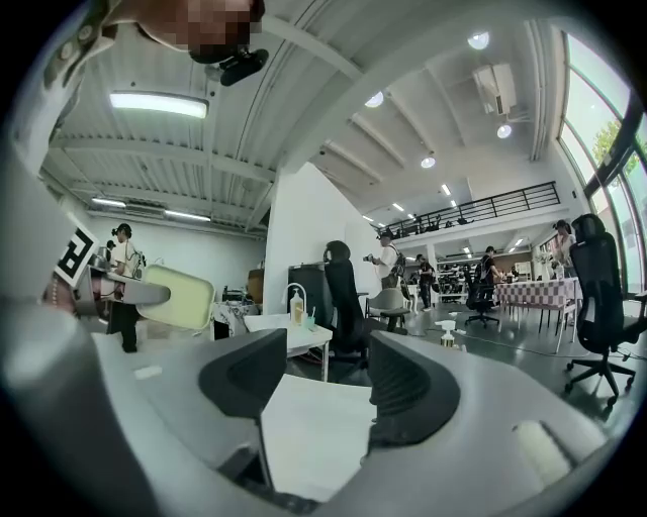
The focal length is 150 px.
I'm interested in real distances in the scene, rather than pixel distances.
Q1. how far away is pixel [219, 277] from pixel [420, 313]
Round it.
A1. 5.7 meters

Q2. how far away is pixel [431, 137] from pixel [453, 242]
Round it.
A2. 4.0 meters

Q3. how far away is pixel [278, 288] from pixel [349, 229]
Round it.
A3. 1.7 meters

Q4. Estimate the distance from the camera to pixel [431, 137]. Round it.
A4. 4.1 meters

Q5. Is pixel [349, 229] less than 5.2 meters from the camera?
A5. yes

